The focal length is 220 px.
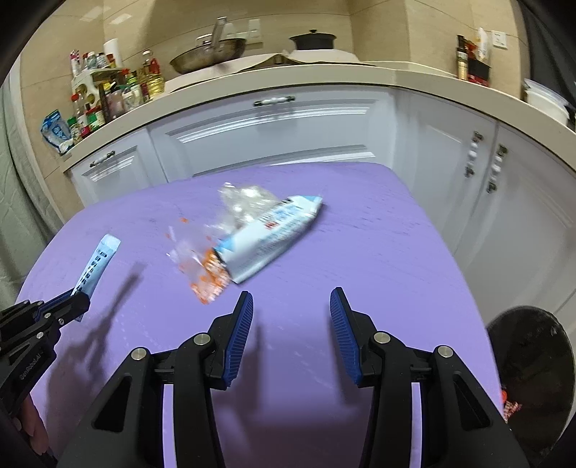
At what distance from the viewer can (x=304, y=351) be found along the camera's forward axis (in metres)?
0.129

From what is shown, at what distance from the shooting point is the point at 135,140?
1.642 ft

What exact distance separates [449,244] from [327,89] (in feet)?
1.922

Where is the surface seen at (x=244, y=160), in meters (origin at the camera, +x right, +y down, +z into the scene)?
(-0.145, -0.258, 0.646)

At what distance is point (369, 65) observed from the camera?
510 mm

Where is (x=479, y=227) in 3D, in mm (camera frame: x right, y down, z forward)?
(470, -39, 402)

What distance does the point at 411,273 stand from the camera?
0.163 meters

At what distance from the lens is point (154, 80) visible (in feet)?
1.965

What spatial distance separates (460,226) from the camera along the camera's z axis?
472mm

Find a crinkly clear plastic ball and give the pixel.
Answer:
[244,198]

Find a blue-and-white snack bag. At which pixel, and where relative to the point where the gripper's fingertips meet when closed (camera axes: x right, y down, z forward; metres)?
[266,237], offset (-0.020, -0.041, 0.045)

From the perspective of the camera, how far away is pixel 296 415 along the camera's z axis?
0.325 feet

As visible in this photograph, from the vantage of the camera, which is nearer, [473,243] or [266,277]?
[266,277]

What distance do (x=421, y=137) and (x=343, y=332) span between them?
686 millimetres

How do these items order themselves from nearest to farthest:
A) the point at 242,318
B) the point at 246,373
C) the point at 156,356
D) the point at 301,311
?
the point at 156,356
the point at 242,318
the point at 246,373
the point at 301,311

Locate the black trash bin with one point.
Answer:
(532, 360)

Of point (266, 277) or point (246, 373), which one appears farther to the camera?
point (266, 277)

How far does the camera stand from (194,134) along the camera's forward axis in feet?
1.837

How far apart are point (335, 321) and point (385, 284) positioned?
70mm

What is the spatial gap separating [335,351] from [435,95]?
64.9 cm
